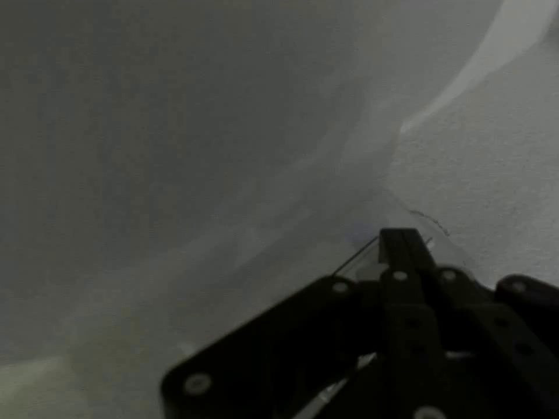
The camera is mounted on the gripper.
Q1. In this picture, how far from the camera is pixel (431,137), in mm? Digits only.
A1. 234

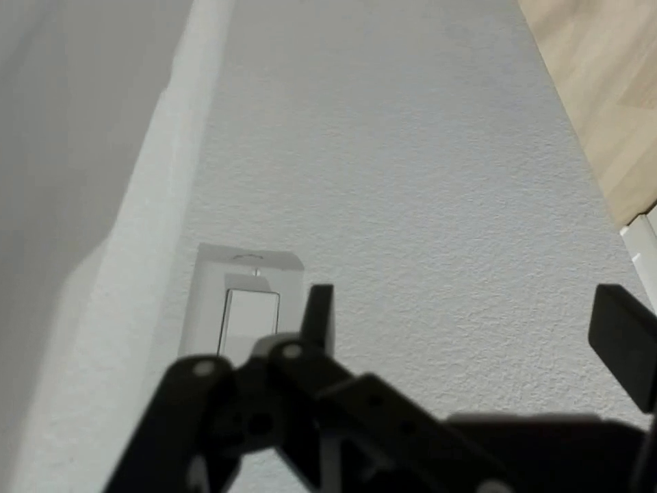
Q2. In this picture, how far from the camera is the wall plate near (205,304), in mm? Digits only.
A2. 323

